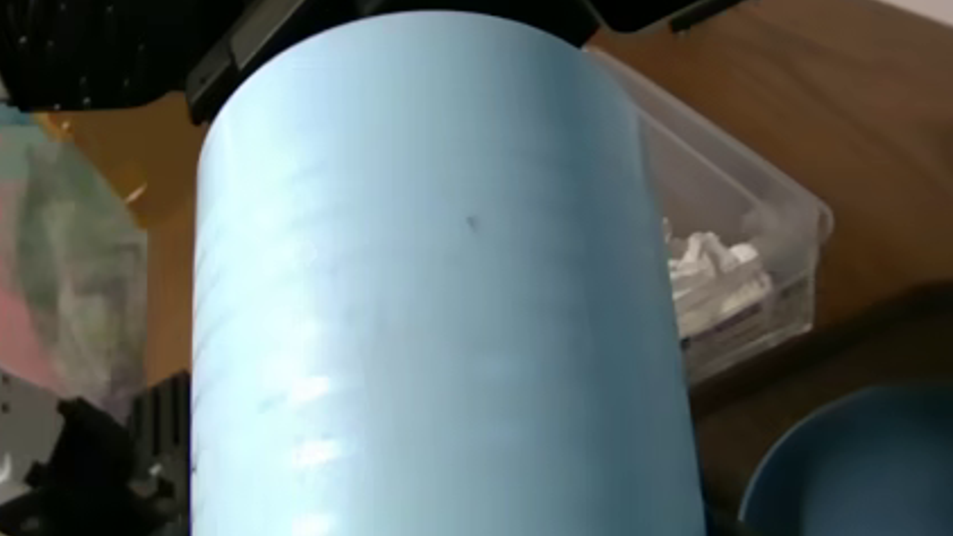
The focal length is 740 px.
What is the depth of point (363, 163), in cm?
8.5
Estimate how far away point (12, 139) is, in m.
0.885
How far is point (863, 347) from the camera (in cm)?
45.0
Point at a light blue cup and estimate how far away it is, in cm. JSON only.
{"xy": [449, 507], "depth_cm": 6.9}
